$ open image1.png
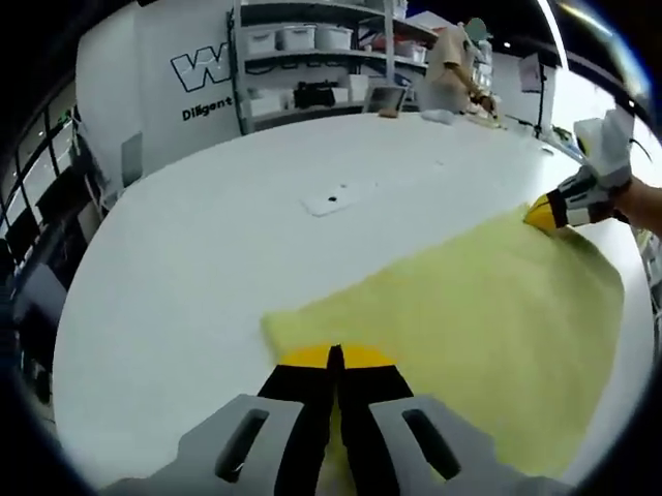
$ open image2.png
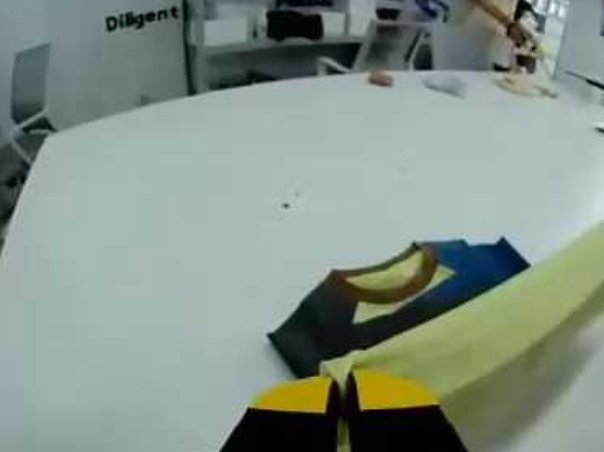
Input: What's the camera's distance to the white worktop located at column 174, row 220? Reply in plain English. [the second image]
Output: The camera is 475 mm from the white worktop located at column 174, row 220.
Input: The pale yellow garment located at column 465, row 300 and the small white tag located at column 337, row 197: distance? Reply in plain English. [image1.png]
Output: roughly 178 mm
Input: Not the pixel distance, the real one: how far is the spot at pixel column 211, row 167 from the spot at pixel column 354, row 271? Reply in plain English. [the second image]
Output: About 328 mm.
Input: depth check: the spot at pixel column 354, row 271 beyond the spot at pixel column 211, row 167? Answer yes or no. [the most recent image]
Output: no
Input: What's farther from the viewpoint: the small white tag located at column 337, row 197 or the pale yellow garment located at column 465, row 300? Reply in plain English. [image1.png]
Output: That would be the small white tag.
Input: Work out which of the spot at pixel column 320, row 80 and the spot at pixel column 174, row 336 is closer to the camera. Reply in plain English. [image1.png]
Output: Going with the spot at pixel column 174, row 336.
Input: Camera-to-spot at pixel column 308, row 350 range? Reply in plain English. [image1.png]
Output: The camera is 98 mm from the spot at pixel column 308, row 350.
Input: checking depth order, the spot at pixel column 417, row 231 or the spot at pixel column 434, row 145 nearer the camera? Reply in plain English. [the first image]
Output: The spot at pixel column 417, row 231 is closer.
